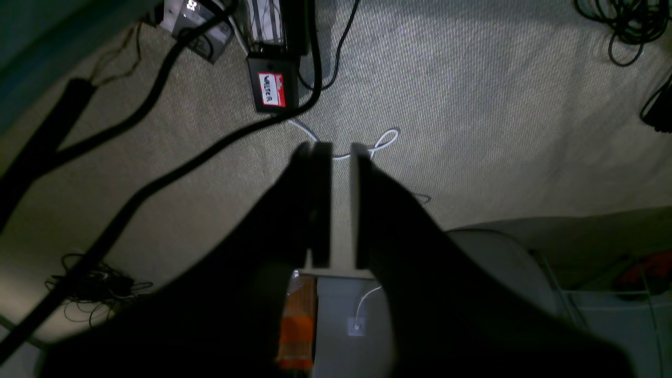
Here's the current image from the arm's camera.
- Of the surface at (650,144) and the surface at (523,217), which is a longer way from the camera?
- the surface at (523,217)
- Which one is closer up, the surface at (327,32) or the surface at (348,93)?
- the surface at (327,32)
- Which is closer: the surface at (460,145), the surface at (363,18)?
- the surface at (363,18)
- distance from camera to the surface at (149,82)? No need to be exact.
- 635 mm
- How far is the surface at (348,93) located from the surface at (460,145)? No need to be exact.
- 337 mm
